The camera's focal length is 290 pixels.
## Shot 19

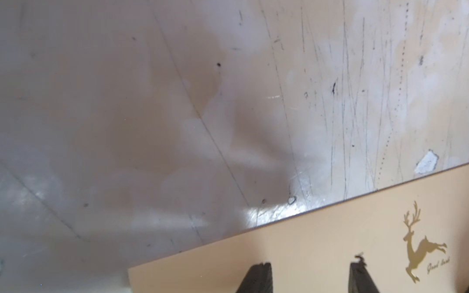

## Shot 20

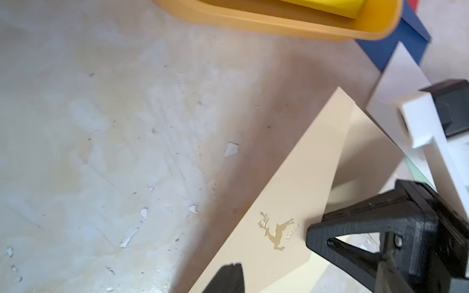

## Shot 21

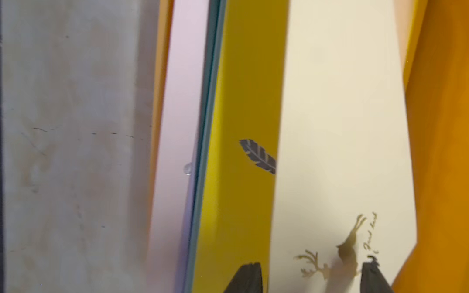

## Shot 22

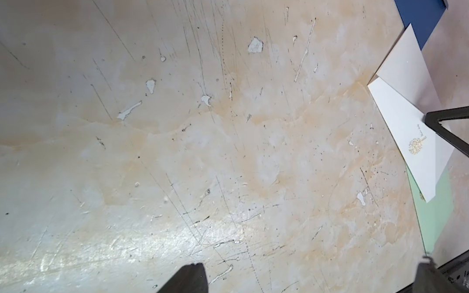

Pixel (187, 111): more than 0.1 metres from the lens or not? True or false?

True.

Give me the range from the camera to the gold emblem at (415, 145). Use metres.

0.365 metres.

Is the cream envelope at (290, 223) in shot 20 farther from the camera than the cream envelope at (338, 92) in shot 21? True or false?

True.

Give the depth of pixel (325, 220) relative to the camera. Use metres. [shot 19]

0.116 metres.

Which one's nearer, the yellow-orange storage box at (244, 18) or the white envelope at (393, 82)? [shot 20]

The yellow-orange storage box.

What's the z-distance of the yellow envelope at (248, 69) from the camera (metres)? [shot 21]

0.118 metres.

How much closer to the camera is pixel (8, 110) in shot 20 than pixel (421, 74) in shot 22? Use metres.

0.128 metres.

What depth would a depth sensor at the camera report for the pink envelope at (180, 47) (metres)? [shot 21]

0.128 metres.

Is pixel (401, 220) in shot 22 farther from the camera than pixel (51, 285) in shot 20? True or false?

True.

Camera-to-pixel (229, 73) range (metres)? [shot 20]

0.267 metres.

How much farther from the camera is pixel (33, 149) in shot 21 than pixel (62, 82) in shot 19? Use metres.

0.205 metres.

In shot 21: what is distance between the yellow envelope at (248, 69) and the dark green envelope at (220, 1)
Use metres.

0.027 metres.

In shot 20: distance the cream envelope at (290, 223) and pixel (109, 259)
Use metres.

0.132 metres.

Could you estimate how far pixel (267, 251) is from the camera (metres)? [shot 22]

0.262 metres.

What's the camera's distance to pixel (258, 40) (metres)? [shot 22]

0.224 metres.

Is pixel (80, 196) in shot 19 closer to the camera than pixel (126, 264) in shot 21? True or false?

True.

